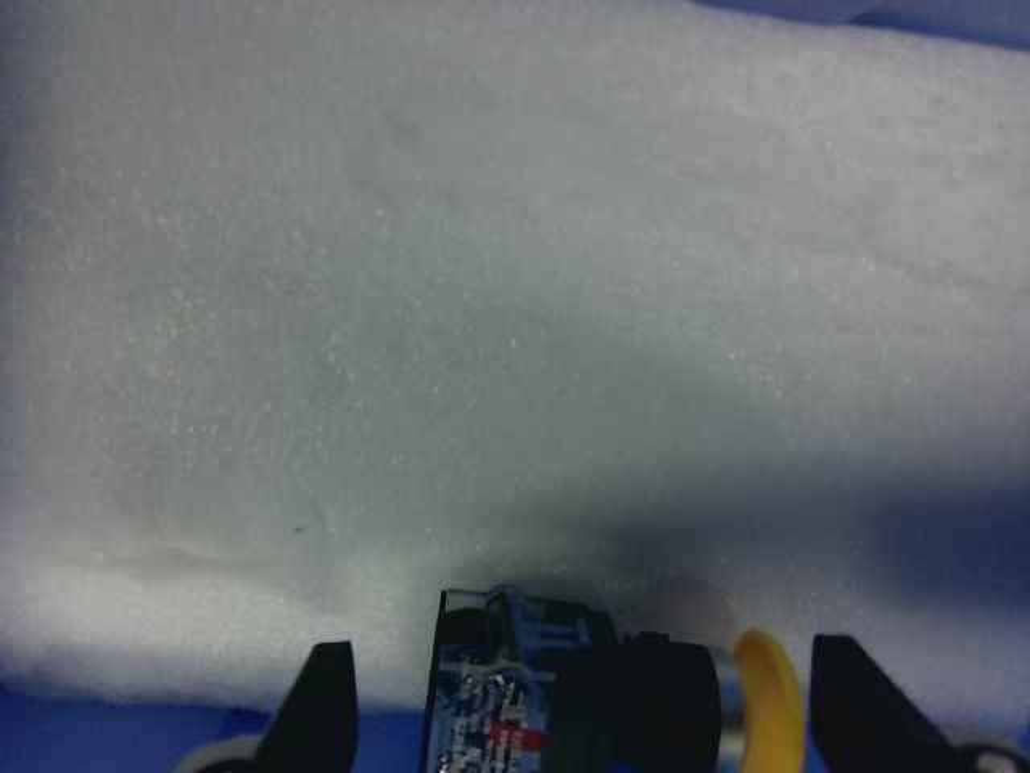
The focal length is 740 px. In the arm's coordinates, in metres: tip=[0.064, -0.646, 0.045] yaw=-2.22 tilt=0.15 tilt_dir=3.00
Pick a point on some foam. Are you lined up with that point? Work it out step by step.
Foam: pixel (623, 306)
Spot straight below the gripper: (576, 656)
Error right in the picture ≈ 0.013 m
Error up in the picture ≈ 0.072 m
Picture right, in the arm's axes = (cos(yaw), sin(yaw)) = (cos(-2.22), sin(-2.22)) = (-0.605, -0.797)
Picture up, in the arm's axes = (-sin(yaw), cos(yaw)) = (0.797, -0.605)
Move = error right × picture right + error up × picture up = 0.013 × (-0.605, -0.797) + 0.072 × (0.797, -0.605) = (0.050, -0.054) m
Target = tip + move = (0.064, -0.646) + (0.050, -0.054) = (0.114, -0.700) m
Length of the move = √(0.050² + (-0.054)²) = 0.074 m
Lined up (within 0.02 m)? 0.074 ≥ 0.02, so no
